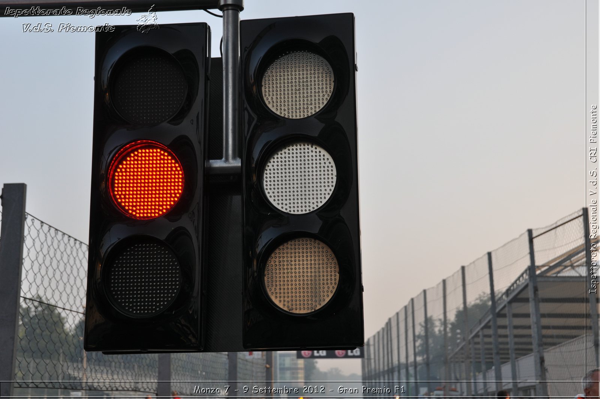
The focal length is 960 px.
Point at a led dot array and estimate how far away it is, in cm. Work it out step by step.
Pixel: (302, 275)
Opposite edges: (276, 304), (327, 246)
Size in the image = √((327 - 276)² + (304 - 246)²) = 77 px
True size ≈ 20.4 cm
Depth = focal length × true size / size in the image = 960 × 20.4 / 77 = 254.3 cm
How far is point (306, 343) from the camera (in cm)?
248.3
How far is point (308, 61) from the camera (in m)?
2.67
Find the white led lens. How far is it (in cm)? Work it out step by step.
Pixel: (299, 177)
Opposite edges: (267, 197), (331, 158)
Size in the image = √((331 - 267)² + (197 - 158)²) = 75 px
True size ≈ 20.1 cm
Depth = focal length × true size / size in the image = 960 × 20.1 / 75 = 257.3 cm
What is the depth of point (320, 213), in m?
2.50
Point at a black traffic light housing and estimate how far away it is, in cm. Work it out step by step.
Pixel: (300, 184)
Opposite edges: (297, 18), (302, 345)
Size in the image = √((302 - 297)² + (345 - 18)²) = 327 px
True size ≈ 87.0 cm
Depth = focal length × true size / size in the image = 960 × 87.0 / 327 = 255.4 cm
